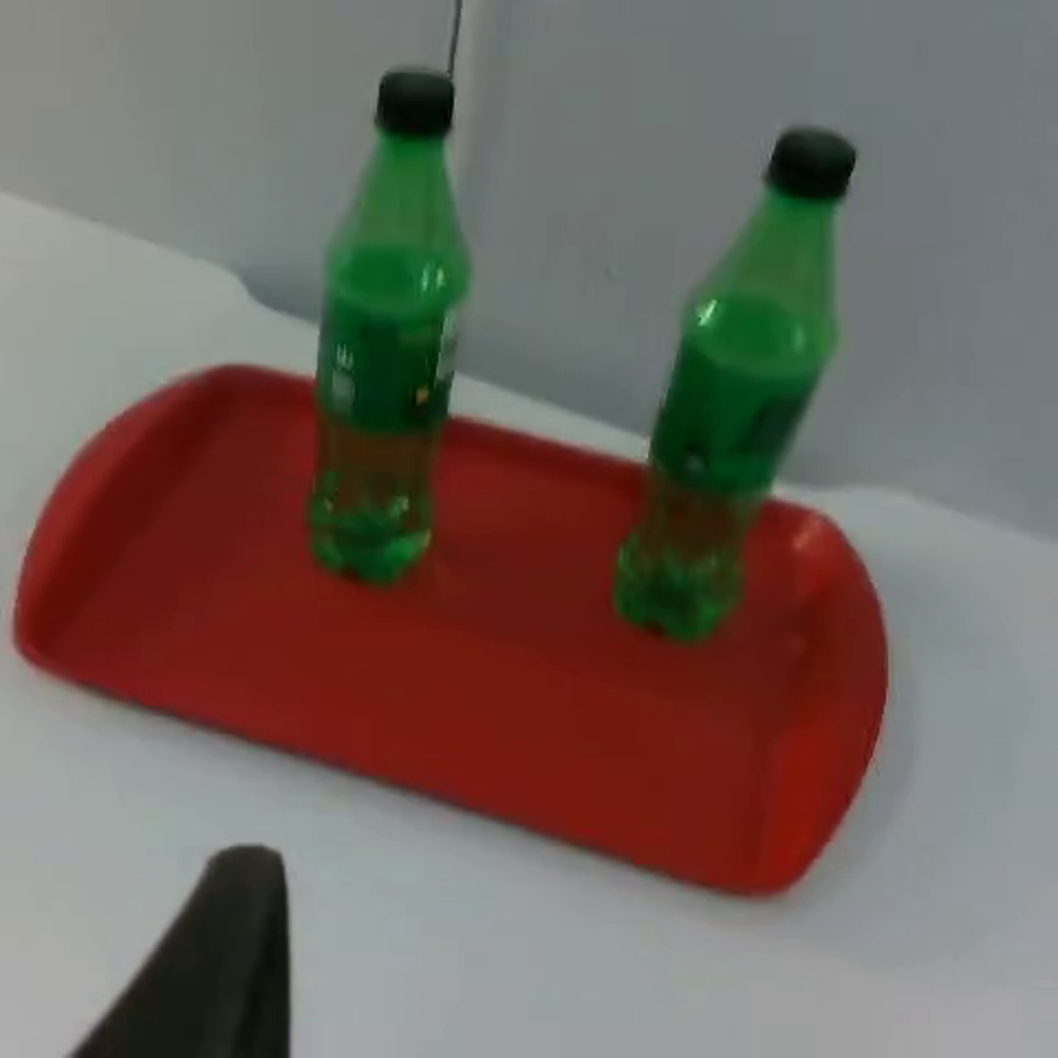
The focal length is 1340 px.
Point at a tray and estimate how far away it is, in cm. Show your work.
Location: (486, 686)
Opposite edges: (65, 475), (877, 736)
Apparent span = √((877 - 65)² + (736 - 475)²) = 853 px
Real span ≈ 39.0 cm
Depth = focal length · real span / apparent span = 1340 · 39.0 / 853 = 61.3 cm
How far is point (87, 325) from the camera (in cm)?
82.0
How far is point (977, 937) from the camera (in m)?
0.526
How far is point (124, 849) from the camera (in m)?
0.526
